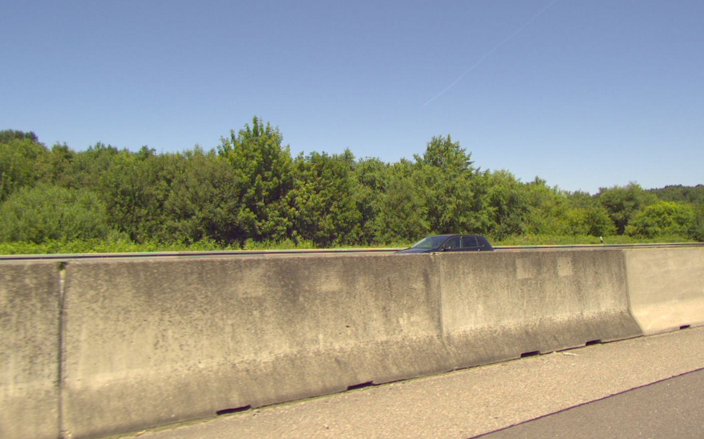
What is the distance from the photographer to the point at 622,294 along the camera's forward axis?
7158 mm

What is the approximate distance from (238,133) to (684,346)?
40.0 m

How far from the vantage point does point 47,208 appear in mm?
26071

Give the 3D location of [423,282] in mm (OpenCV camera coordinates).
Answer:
(739, 628, 5154)

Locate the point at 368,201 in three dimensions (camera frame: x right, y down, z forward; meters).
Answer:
(1.88, -2.04, 59.08)

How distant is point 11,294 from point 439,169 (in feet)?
186

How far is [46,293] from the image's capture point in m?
3.29

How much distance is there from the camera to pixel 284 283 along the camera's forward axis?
430 cm

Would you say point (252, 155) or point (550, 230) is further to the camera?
point (550, 230)

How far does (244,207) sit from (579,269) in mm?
35932

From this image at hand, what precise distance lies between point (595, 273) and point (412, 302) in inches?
126

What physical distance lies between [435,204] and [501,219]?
835cm

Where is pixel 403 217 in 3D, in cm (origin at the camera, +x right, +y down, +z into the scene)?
(516, -24, 4978)

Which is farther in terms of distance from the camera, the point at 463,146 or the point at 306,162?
the point at 463,146

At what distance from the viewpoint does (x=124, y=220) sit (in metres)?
35.7

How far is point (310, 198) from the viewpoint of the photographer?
40.8 metres

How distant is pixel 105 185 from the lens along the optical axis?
120 feet

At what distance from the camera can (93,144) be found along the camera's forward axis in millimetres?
68332

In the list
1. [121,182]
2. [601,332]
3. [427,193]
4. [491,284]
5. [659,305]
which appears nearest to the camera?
[491,284]

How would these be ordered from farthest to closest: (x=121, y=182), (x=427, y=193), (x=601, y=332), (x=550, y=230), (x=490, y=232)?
1. (x=490, y=232)
2. (x=427, y=193)
3. (x=550, y=230)
4. (x=121, y=182)
5. (x=601, y=332)

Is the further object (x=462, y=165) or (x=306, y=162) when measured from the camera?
(x=462, y=165)

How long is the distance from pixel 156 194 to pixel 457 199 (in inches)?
1262

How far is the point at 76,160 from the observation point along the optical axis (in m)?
63.1
